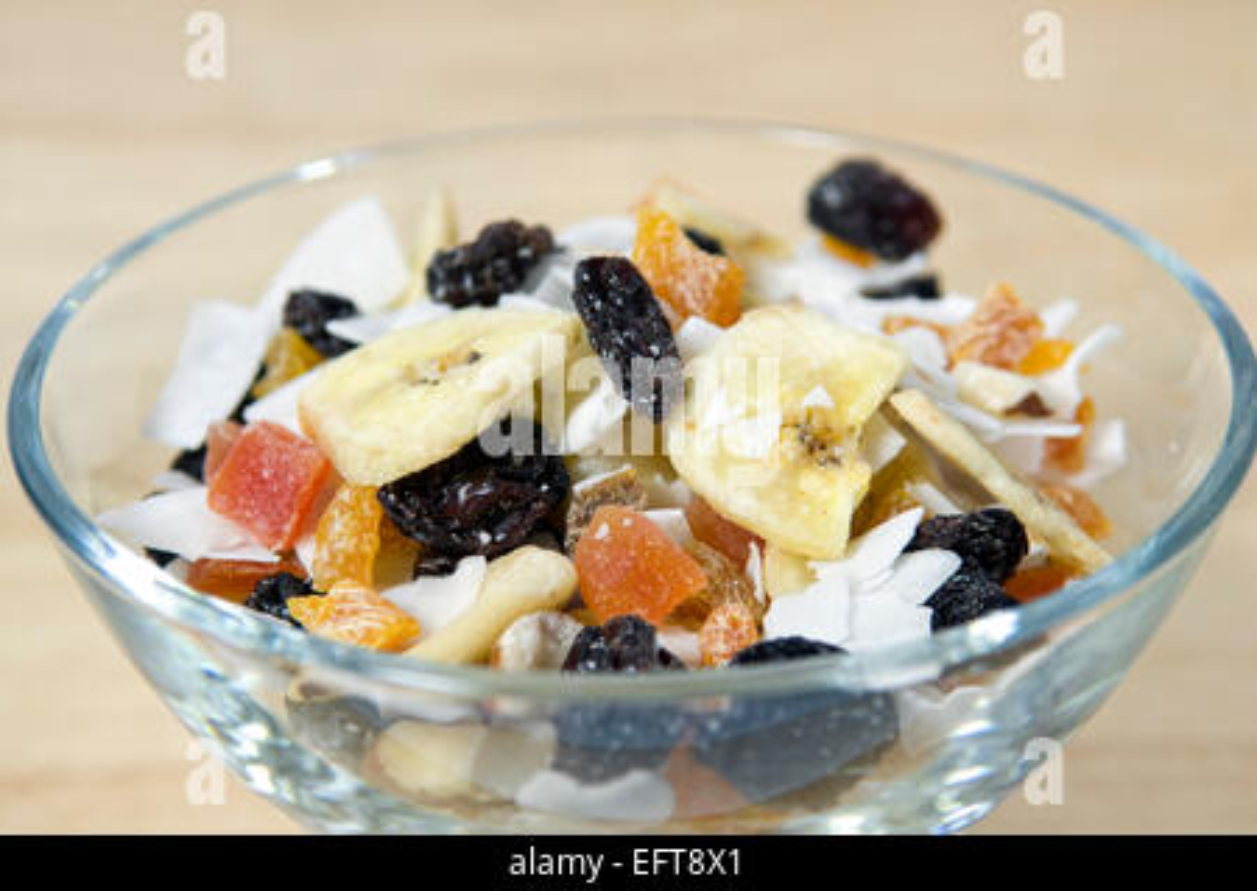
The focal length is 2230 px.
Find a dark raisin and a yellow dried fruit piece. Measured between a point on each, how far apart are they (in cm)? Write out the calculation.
Dark raisin: at (794, 730), depth ≈ 20.6 cm
Yellow dried fruit piece: at (347, 537), depth ≈ 24.5 cm
Offset across the image ≈ 4.9 cm
Depth offset = 24.5 − 20.6 = 3.9 cm
Total distance = √(offset across the image² + depth offset²) = √(4.9² + 3.9²) = 6.3 cm
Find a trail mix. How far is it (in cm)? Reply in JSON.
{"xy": [629, 445], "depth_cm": 24.8}
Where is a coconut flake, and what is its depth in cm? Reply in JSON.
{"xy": [182, 526], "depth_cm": 25.7}
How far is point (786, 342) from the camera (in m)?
0.246
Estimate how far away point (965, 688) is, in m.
0.212
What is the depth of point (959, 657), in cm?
20.6
